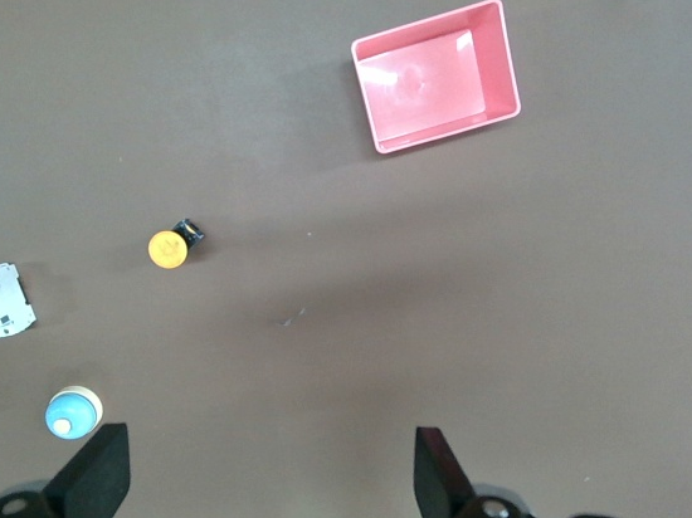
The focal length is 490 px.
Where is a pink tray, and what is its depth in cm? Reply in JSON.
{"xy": [435, 74], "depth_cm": 52.5}
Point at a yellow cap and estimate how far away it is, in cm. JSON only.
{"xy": [167, 244], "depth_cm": 49.4}
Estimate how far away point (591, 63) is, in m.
0.52
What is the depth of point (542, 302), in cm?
58.5
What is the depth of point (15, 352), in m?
0.60
